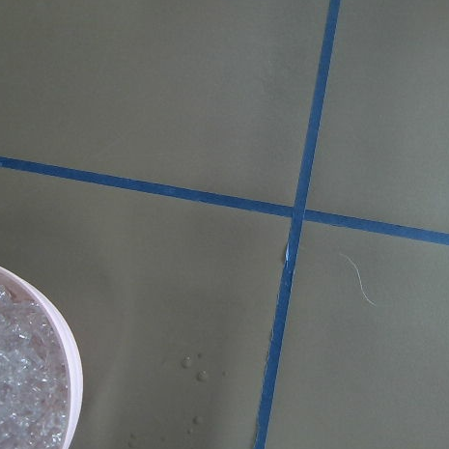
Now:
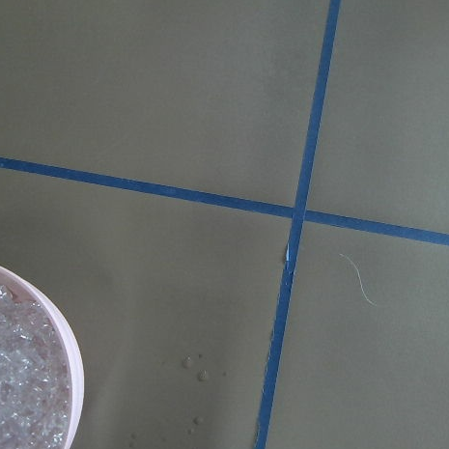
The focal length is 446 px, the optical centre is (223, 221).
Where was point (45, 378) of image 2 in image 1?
[44, 378]
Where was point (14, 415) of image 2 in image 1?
[13, 415]
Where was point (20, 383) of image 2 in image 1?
[19, 383]
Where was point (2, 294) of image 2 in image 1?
[0, 294]
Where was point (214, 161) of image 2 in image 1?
[214, 160]
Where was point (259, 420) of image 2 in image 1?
[258, 420]
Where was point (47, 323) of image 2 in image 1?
[46, 323]
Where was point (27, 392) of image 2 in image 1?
[26, 392]
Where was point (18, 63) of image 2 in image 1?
[17, 62]
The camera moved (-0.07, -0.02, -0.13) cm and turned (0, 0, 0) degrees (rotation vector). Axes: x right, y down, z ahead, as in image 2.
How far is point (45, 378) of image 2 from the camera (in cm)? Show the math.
In image 1: (44, 378)
Lens distortion: small
With the camera's turn undone = (44, 378) rotated by (0, 0, 0) degrees = (44, 378)
Disparity in x = 44 - 45 = -1 px, too small to triangulate
Depth ~ 35.9 cm
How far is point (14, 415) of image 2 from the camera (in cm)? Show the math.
In image 1: (13, 415)
Lens distortion: small
With the camera's turn undone = (13, 415) rotated by (0, 0, 0) degrees = (13, 415)
Disparity in x = 13 - 14 = -1 px, too small to triangulate
Depth ~ 34.7 cm
